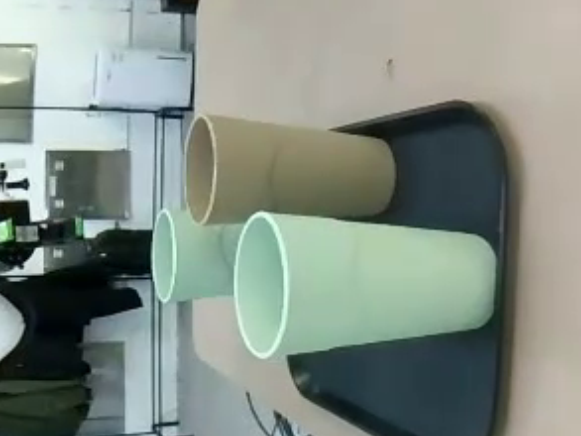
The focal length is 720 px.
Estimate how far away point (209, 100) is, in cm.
103.7
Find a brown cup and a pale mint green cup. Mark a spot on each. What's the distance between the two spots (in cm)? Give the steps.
Brown cup: pixel (248, 167), depth ≈ 51.4 cm
Pale mint green cup: pixel (320, 282), depth ≈ 39.6 cm
Offset across the image ≈ 9.7 cm
Depth offset = 51.4 − 39.6 = 11.8 cm
Distance = √(offset across the image² + depth offset²) = √(9.7² + 11.8²) = 15.3 cm
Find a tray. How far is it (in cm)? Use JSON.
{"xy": [425, 395], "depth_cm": 53.9}
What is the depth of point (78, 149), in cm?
416.8
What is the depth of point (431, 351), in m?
0.534
